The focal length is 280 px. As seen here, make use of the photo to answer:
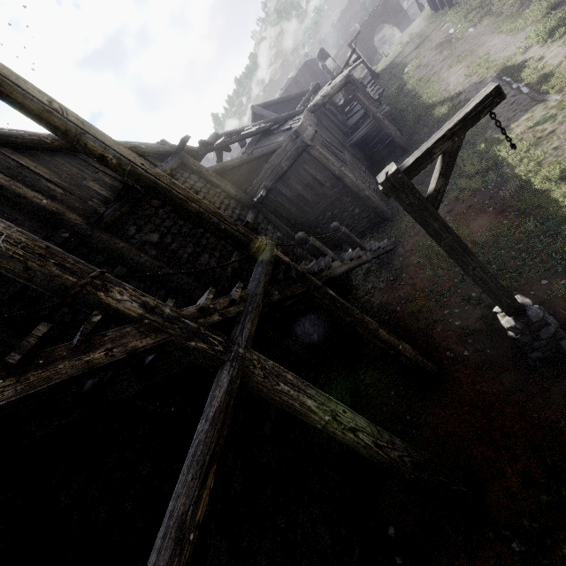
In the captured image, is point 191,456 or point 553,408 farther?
point 553,408

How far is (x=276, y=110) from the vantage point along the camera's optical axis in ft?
76.0

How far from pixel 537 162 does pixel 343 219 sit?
6684 millimetres

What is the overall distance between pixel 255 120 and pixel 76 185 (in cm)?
2115

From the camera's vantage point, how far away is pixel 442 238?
13.6 ft

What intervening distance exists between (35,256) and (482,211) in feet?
34.7

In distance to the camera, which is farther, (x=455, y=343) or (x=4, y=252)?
(x=455, y=343)

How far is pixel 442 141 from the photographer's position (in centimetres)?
344

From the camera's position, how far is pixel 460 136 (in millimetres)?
3391

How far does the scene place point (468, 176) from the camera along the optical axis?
10141mm

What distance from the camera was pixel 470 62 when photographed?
1478 centimetres

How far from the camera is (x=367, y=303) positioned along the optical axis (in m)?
10.0

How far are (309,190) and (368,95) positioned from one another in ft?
34.0

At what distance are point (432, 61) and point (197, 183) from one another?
20947mm

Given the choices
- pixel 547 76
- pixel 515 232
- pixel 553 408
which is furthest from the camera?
pixel 547 76

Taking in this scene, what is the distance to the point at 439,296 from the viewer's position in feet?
26.3

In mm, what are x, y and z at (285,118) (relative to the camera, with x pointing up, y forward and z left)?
(8736, 15070, -118)

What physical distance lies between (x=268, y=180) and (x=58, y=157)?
7.85m

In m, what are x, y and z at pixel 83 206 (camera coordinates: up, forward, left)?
(1.60, 5.90, 4.16)

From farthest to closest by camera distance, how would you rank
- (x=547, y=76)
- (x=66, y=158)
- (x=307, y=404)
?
(x=547, y=76)
(x=66, y=158)
(x=307, y=404)

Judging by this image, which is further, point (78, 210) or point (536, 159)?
point (536, 159)

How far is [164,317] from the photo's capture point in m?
3.05

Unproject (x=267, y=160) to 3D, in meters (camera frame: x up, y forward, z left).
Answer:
(5.29, 12.22, 0.67)
